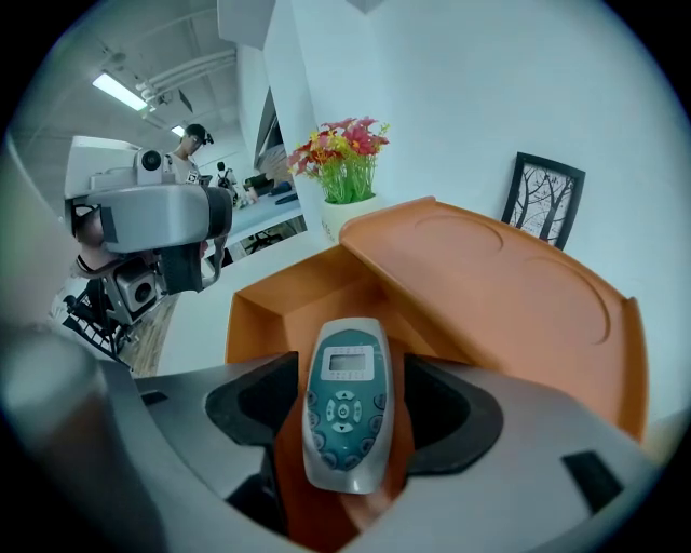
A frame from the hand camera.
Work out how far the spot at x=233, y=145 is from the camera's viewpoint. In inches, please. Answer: Looks like 135.1 in.
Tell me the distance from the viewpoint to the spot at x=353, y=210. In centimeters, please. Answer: Its depth is about 22.4 cm.
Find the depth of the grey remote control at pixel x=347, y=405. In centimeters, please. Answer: Somewhere near 7.0 cm.
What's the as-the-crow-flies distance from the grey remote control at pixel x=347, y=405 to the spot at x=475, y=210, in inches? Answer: Close to 14.9 in.
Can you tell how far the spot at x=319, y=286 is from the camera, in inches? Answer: Estimated at 6.9 in.
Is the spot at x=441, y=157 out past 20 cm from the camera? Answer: yes
